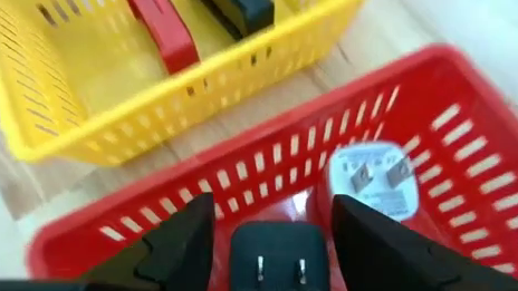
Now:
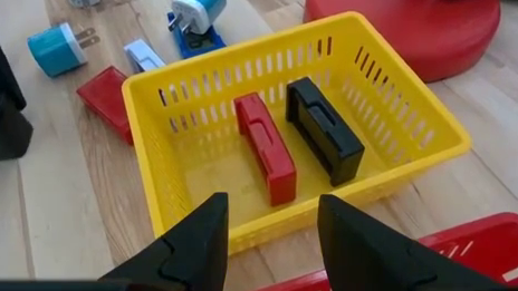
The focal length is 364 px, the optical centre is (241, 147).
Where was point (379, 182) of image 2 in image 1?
[282, 32]
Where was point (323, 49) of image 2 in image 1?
out of view
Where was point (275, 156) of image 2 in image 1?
[166, 28]
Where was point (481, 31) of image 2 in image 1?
out of view
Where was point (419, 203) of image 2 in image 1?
[346, 68]
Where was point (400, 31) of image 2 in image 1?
out of view
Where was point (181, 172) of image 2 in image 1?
[68, 72]
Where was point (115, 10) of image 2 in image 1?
out of view
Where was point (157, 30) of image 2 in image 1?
out of view
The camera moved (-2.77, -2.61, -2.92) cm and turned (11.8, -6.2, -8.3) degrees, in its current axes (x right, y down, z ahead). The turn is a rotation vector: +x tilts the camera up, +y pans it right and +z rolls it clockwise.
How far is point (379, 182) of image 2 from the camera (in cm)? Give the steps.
Match in image 1: (282, 32)
Lens distortion: small
With the camera's turn undone = (282, 32) rotated by (-11.8, 6.2, 8.3) degrees = (331, 119)
Parallax in y = 119 - 182 = -63 px
Pixels from centre = 119 - 147 = -28 px
Depth = (focal length * move down - pixels from centre * move ahead) / parallax = (364 * (-2.61) - (-28) * (-2.92)) / (-63) = (-950.04 - 81.76) / (-63) = -1031.8 / (-63) = 16.4 cm
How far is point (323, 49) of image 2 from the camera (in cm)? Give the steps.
Match in image 1: out of view, so can't triangulate
Depth by eye: about 23.7 cm
